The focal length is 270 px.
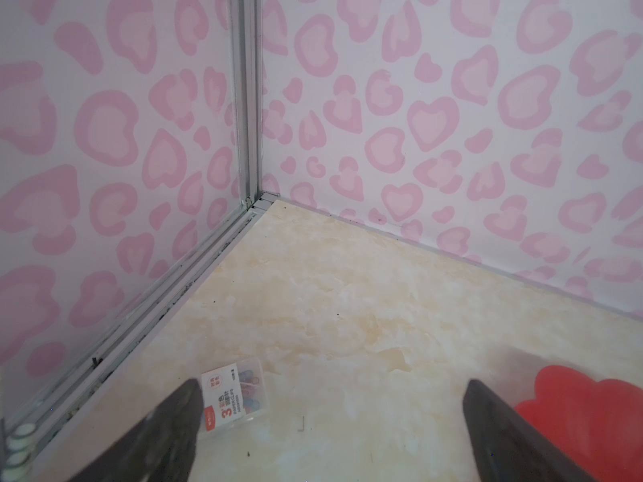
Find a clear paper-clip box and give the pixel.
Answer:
(232,398)

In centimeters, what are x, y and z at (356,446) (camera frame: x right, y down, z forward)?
(3.4, 18.3, 25.7)

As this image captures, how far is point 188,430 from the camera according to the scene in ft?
0.287

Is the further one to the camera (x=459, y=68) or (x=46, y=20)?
(x=459, y=68)

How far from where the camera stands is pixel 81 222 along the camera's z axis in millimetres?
292

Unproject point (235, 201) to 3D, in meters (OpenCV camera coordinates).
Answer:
(-0.172, -0.075, 0.553)

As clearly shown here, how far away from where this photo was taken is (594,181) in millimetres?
374

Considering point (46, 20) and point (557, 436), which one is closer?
point (46, 20)

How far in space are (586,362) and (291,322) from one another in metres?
0.406

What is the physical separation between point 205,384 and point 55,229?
202 millimetres

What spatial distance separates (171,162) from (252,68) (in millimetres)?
185

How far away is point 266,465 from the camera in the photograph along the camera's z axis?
24.0 centimetres

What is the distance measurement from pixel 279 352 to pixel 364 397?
0.105 meters

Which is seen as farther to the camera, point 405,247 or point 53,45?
point 405,247

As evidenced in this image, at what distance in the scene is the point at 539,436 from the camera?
0.214 feet

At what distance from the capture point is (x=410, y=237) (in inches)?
20.50

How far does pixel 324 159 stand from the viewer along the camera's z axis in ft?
1.627

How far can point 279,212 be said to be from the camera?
502 millimetres
